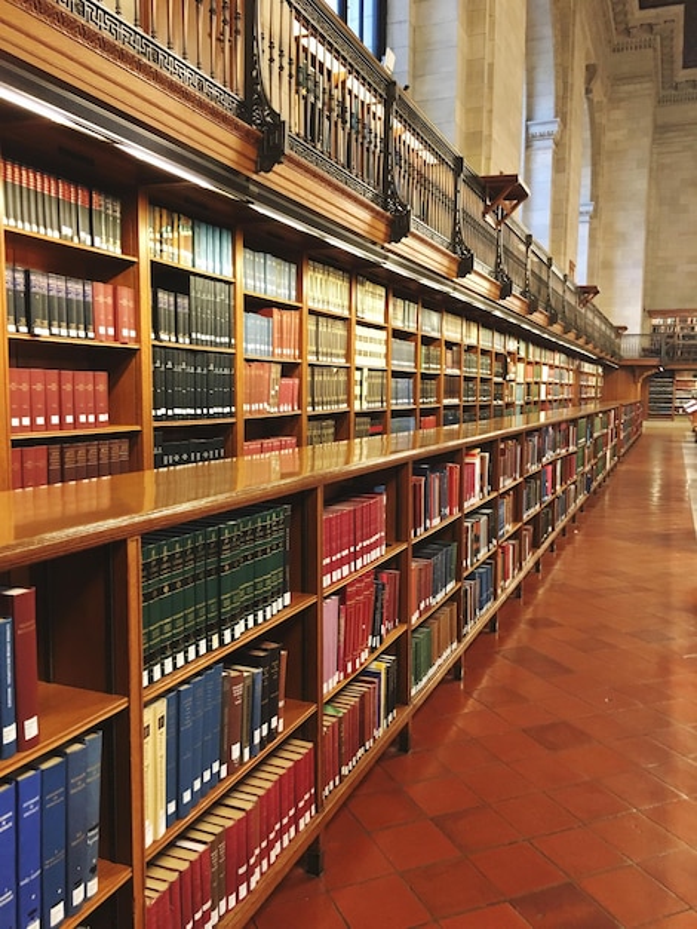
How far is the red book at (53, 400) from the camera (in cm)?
322.5
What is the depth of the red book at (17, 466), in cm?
303.5
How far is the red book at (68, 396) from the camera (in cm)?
329.7
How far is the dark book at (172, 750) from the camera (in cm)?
160.9
